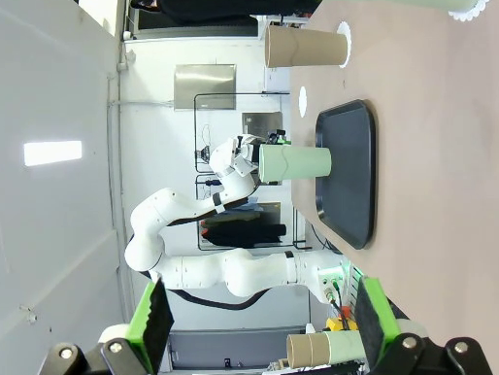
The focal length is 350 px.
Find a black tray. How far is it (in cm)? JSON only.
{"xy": [345, 126], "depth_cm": 67.1}
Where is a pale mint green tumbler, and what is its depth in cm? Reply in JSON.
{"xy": [282, 160], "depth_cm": 76.3}
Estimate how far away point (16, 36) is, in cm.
183.0
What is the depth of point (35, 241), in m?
2.23
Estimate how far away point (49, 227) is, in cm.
245.5
